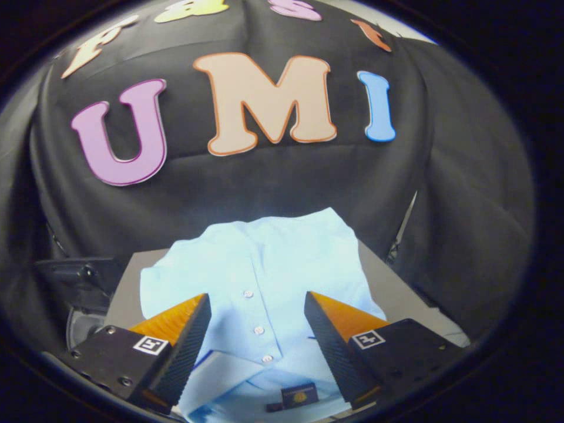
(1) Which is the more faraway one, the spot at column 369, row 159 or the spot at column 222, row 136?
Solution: the spot at column 369, row 159
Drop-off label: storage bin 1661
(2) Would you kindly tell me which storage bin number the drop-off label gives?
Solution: The drop-off label gives storage bin 1661.
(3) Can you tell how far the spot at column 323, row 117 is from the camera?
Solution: about 17.1 in
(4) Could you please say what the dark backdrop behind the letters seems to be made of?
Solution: Black fabric
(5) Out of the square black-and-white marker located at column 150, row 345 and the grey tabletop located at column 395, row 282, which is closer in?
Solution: the square black-and-white marker
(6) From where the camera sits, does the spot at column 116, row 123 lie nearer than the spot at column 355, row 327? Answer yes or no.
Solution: no
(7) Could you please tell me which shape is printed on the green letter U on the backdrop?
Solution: The letter U is purple rather than green, and no shape is visibly printed on it.
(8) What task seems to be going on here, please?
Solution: The gripper seems to be handling or folding a piece of clothing.
